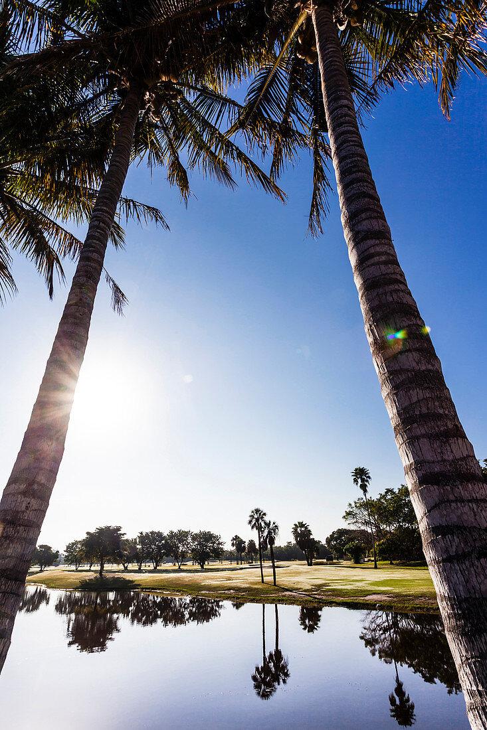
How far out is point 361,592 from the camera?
34.9m

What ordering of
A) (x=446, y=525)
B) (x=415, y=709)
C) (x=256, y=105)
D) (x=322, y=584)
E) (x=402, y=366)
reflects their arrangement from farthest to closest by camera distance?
(x=322, y=584), (x=415, y=709), (x=256, y=105), (x=402, y=366), (x=446, y=525)

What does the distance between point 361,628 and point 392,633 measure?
2674 millimetres

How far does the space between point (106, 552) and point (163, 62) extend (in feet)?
286

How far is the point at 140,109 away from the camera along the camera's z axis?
8422 mm

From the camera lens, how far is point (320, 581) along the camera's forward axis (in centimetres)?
4725

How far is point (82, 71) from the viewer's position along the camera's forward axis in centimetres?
752

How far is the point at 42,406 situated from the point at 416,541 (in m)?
71.0

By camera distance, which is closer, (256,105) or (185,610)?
(256,105)

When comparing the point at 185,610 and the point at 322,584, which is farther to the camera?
the point at 322,584

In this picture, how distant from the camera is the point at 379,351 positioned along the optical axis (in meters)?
2.70

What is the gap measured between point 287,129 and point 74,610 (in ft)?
151

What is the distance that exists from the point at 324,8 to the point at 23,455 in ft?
25.4

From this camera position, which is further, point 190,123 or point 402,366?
point 190,123

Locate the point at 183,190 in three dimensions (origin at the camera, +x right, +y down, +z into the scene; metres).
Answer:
(-1.76, -5.14, 10.62)

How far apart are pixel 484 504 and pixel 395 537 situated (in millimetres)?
72849

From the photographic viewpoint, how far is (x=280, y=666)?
18.3m

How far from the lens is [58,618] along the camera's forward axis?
108 feet

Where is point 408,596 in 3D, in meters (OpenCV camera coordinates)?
(14.18, 19.85, 30.89)

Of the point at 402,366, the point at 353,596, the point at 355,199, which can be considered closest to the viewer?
the point at 402,366

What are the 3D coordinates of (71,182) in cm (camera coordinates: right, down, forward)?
(-423, -450, 885)

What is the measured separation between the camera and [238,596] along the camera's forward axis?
4169cm

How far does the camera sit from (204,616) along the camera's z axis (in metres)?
32.4
